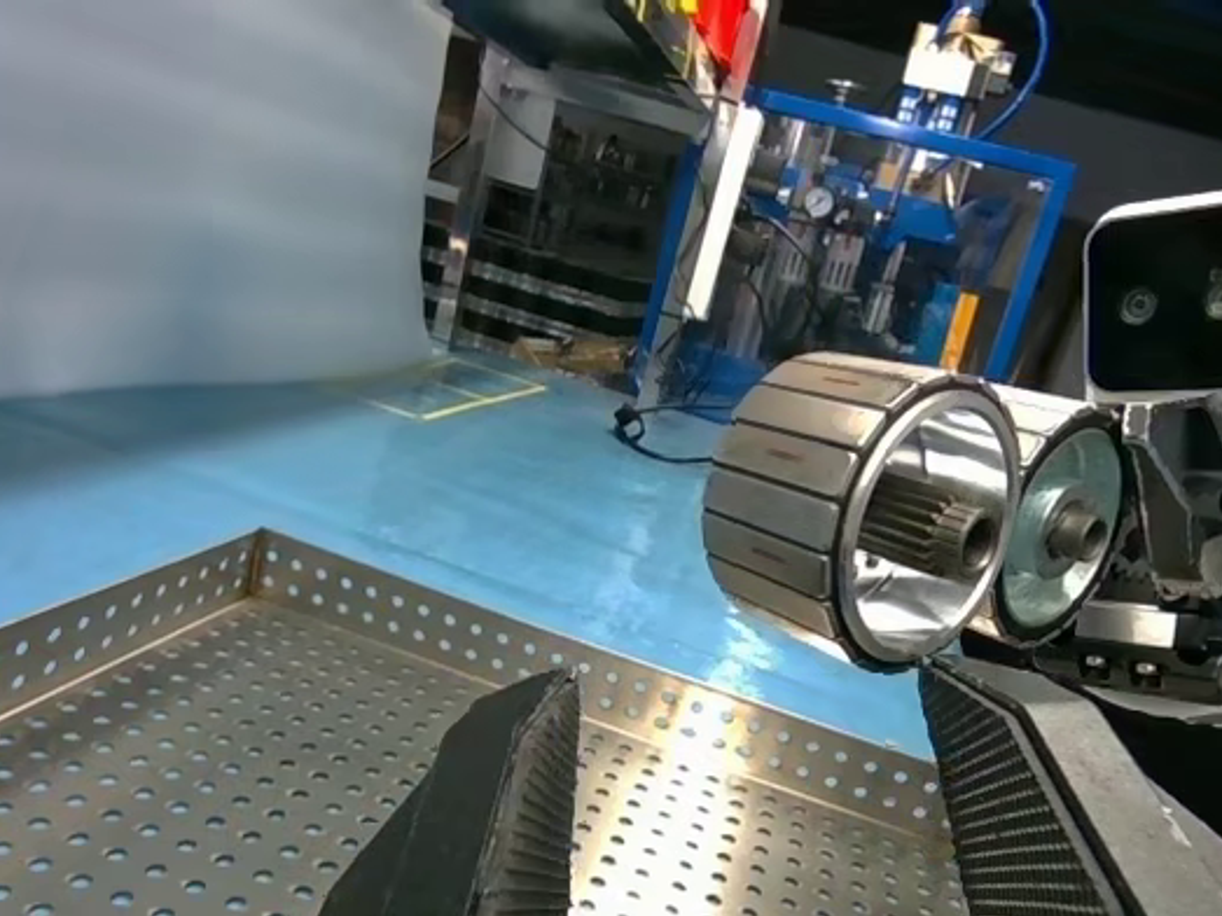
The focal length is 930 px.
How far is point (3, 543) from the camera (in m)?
0.474
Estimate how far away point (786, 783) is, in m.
0.455
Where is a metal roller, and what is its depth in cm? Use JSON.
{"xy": [861, 496], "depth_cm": 13.9}
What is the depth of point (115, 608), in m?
0.390
